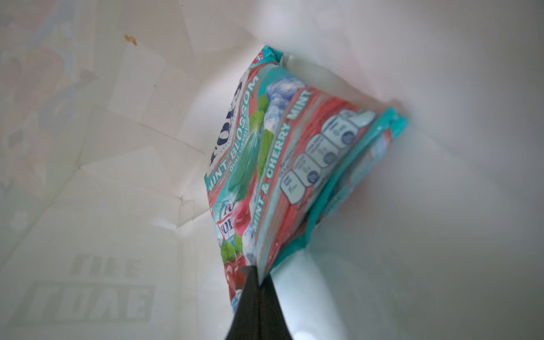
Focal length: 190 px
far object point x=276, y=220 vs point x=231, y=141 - Point x=231, y=141
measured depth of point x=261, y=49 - 139 mm
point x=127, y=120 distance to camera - 194 mm
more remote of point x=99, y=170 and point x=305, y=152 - Point x=99, y=170
